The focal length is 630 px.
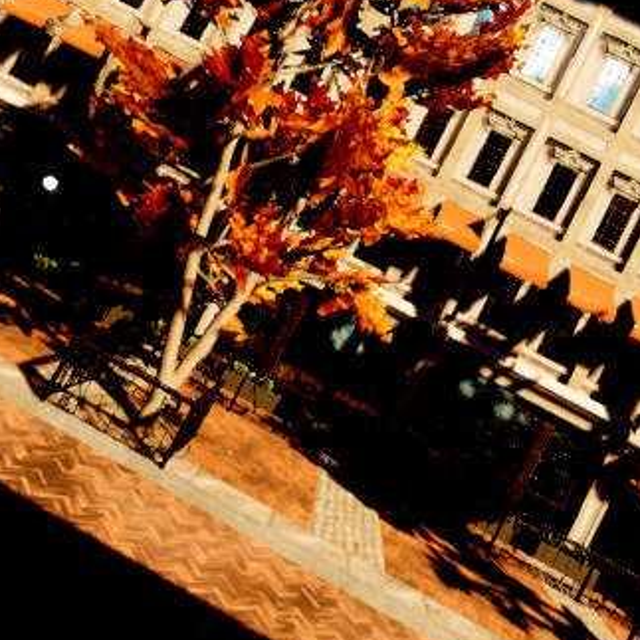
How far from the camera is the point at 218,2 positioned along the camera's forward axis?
8.74 meters

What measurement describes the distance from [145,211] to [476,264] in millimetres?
8798

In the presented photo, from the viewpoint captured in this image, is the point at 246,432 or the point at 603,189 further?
the point at 603,189

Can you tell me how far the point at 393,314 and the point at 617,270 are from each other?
5577 millimetres

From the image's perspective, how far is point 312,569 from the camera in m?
9.17

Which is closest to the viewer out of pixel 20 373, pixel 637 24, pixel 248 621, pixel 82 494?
pixel 248 621

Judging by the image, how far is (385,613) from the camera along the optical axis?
9.16 metres

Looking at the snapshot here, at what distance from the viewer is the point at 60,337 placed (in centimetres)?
1252

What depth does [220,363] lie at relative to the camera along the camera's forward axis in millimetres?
15902

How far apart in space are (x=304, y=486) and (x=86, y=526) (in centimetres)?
497

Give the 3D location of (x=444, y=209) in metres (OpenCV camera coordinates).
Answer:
(3.01, -2.70, 14.93)

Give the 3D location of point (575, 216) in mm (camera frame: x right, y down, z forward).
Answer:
(6220, -2535, 15050)

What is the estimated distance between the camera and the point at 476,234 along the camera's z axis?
14.6 metres

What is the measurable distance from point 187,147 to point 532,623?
957 centimetres

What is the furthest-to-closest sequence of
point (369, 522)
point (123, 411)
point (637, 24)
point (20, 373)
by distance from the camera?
point (637, 24)
point (369, 522)
point (123, 411)
point (20, 373)

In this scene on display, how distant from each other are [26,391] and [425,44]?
772cm

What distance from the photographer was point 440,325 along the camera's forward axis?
15.1 metres

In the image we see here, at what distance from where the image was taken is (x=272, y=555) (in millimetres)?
9020

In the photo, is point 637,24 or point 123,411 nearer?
point 123,411

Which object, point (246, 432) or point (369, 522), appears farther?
point (246, 432)

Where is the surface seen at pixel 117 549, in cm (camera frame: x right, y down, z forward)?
(-216, 240, 730)

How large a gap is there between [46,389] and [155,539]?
289 centimetres

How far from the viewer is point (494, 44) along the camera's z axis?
8.98 m
